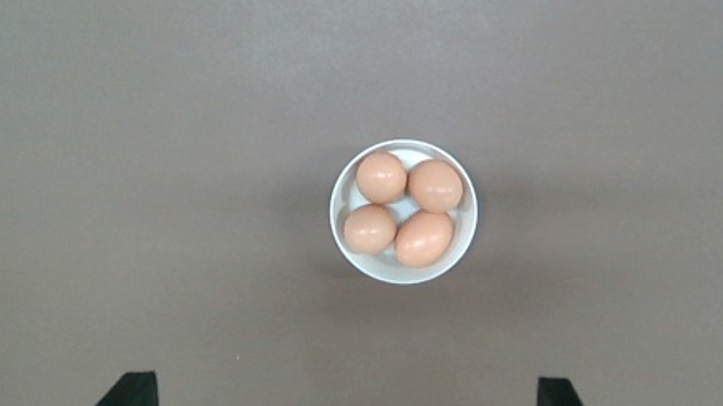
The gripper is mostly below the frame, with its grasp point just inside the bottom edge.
The fingertips would draw level with the egg seen at (422, 241) after a forward move of 35.1 cm.
In the gripper's forward direction, the gap from the tips to the bowl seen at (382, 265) measures 36.5 cm.
The side of the gripper that the egg seen at (422, 241) is on is the right.
The sideways correction needed to align the end effector with the bowl is 0.3 cm to the right.
